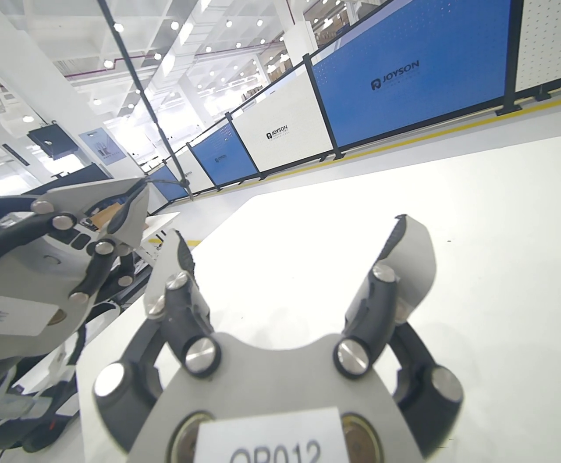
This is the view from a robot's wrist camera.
The distance from the camera to the point at (516, 269) comes out to 0.18 m.
Measured from the camera, the point at (385, 131) is 2.04 m away.
Looking at the point at (317, 117) and the point at (465, 279), the one further back is the point at (317, 117).
Out of the point at (256, 280) and the point at (214, 70), closest to the camera is the point at (256, 280).
The image puts the point at (385, 71) at a depth of 1.73 m.
